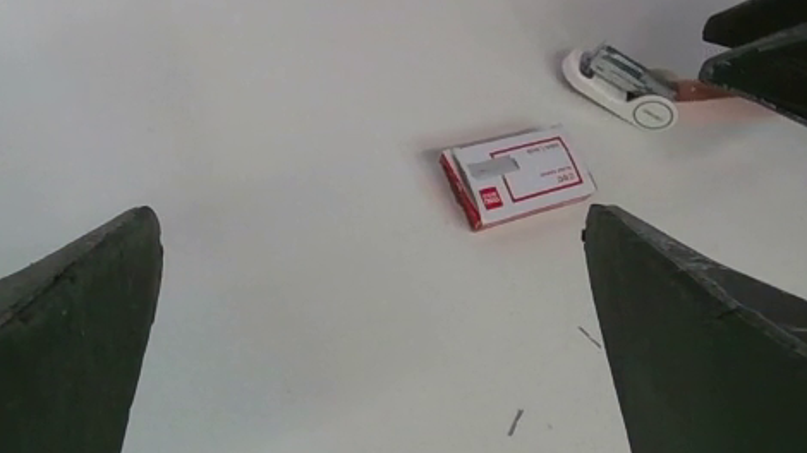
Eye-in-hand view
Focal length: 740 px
* **required jaw opening for the box:** 4.0 centimetres
* **the box distance from viewpoint:** 34.5 centimetres
